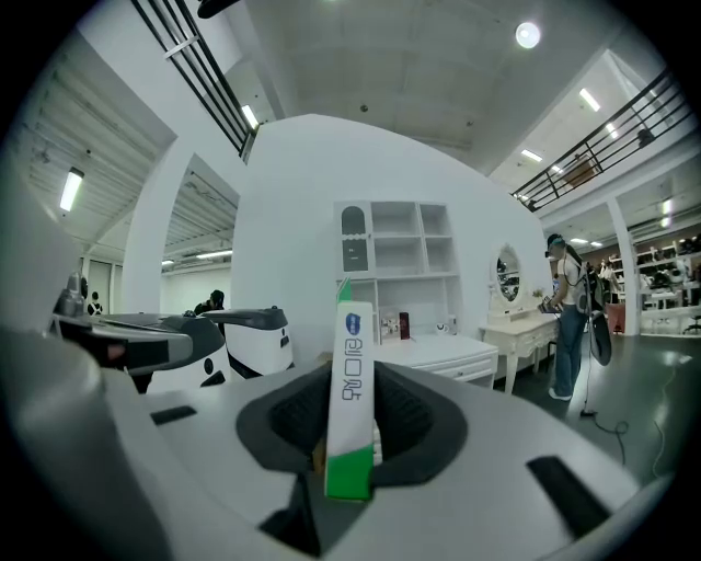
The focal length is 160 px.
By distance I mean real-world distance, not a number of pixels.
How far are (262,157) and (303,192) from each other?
37.72 inches

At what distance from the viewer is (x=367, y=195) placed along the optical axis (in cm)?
162.4

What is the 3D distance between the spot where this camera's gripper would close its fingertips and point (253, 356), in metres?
1.022

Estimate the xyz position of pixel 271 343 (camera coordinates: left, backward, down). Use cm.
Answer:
(51.8, -93.7, 39.9)

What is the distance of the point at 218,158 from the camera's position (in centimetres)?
123.7

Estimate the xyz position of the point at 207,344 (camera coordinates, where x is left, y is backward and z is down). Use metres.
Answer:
(0.515, -0.449, 0.229)

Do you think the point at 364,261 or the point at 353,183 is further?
the point at 353,183

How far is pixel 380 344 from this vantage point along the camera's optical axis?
1233 millimetres

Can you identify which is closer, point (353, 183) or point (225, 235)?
point (353, 183)

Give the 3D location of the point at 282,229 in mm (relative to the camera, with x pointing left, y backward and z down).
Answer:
(744, -1598, -521)

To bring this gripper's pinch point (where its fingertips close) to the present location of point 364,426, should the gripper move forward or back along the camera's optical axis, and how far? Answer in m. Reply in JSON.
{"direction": "back", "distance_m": 0.031}

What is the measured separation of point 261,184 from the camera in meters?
1.678

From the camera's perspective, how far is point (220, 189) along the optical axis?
147.2 cm

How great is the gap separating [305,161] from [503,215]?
2560 mm

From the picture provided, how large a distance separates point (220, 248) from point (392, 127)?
563.7cm

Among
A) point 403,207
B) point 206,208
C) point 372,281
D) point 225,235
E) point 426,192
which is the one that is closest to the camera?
point 372,281

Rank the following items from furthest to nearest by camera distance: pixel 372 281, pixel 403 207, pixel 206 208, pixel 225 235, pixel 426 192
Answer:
pixel 225 235
pixel 206 208
pixel 426 192
pixel 403 207
pixel 372 281

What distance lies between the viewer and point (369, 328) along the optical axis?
0.104 meters

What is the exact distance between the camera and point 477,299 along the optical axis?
58.18 inches

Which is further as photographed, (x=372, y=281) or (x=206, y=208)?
(x=206, y=208)

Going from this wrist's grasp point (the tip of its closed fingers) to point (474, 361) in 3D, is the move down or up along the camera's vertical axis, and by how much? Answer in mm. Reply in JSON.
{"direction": "down", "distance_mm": 438}

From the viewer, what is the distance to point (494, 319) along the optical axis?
4.613 feet

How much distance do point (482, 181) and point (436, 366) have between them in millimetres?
2345

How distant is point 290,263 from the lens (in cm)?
155.4

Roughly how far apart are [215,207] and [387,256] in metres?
2.795

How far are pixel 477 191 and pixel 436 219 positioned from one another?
35.18 inches

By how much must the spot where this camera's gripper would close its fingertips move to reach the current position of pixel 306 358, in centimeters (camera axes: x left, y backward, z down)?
(44.1, -132.9, 68.9)
